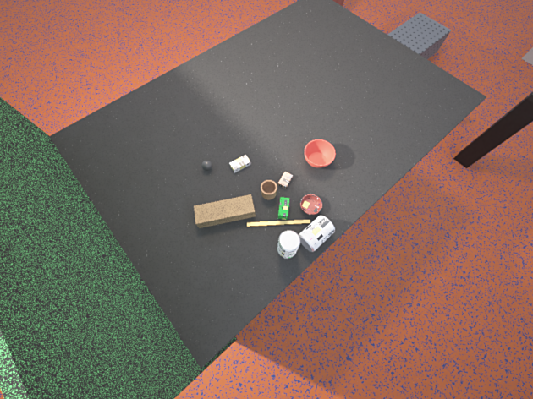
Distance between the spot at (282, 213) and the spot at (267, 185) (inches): 5.3
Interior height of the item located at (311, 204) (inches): 0.8
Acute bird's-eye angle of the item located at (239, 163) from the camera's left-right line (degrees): 32
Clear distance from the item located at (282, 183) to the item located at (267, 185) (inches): 0.8
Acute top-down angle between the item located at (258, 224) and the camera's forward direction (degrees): 88
